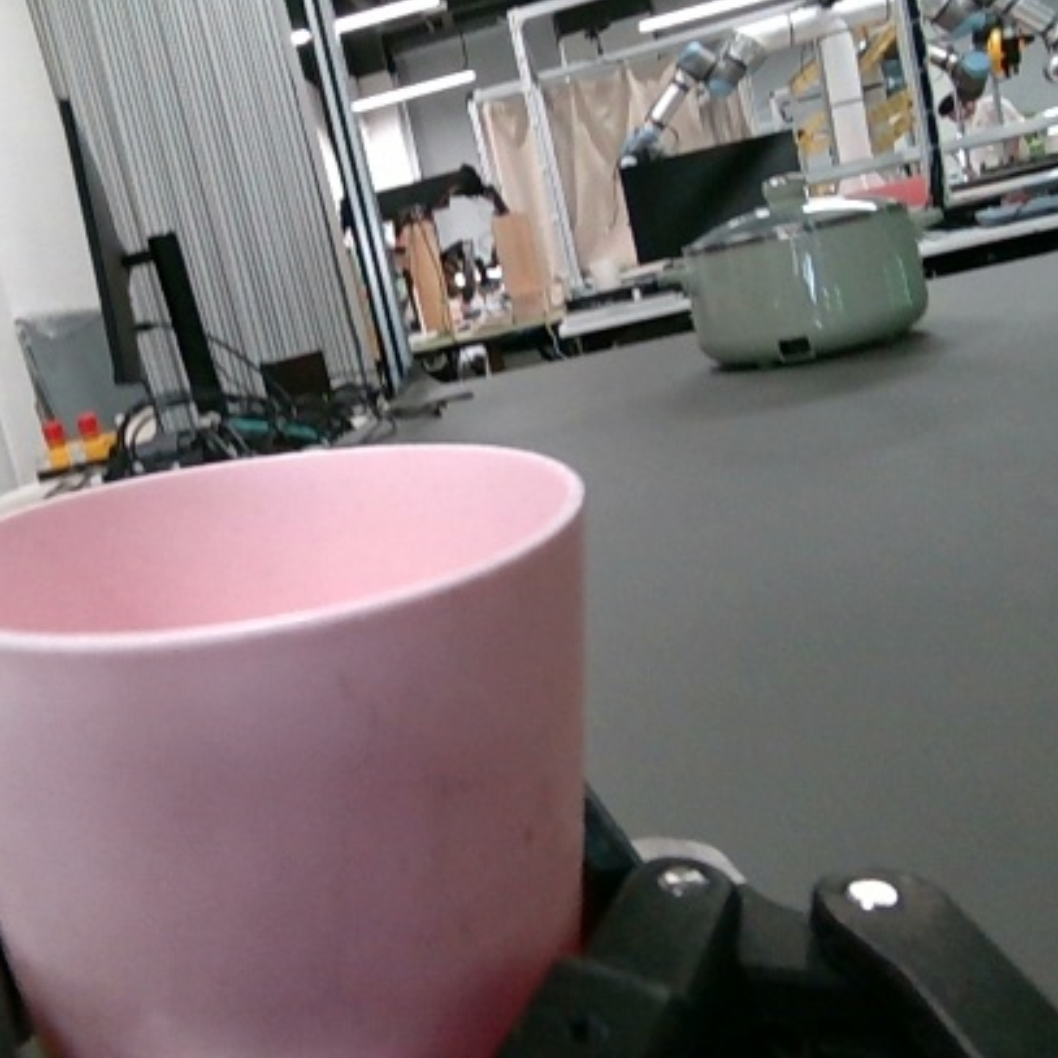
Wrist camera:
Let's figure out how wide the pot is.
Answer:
24.3 cm
